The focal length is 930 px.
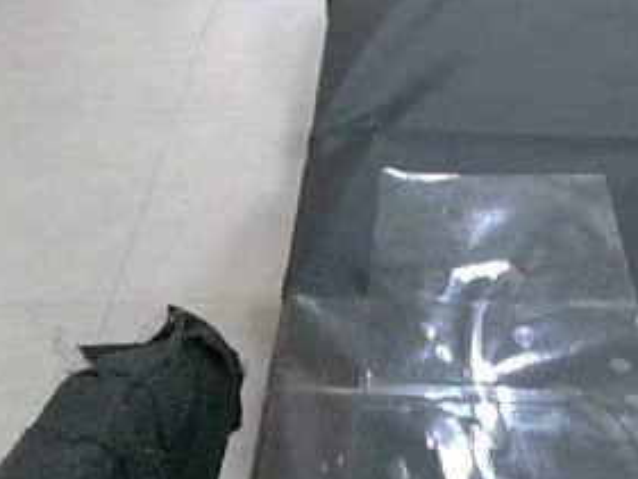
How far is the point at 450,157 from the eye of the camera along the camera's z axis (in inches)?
9.03

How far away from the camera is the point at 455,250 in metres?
0.20

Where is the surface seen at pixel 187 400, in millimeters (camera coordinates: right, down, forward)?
(-12, 16, 92)

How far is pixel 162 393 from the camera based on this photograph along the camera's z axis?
0.289 feet

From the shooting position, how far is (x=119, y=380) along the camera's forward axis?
0.289ft

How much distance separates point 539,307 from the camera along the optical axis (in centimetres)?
18.4

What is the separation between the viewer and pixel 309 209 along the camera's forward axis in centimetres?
21.9

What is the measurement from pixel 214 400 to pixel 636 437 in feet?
0.29

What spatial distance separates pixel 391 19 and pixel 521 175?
97 millimetres

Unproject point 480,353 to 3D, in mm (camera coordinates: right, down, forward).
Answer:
(31, 22, 176)

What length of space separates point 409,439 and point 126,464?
0.09m

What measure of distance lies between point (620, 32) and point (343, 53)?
3.44 inches

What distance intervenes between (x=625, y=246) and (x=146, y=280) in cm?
110.6

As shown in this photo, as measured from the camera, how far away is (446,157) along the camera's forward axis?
0.23m

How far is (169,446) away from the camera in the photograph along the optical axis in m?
0.09

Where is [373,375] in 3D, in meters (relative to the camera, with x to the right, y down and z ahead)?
(0.010, 0.026, 0.173)

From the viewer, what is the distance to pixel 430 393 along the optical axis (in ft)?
0.55
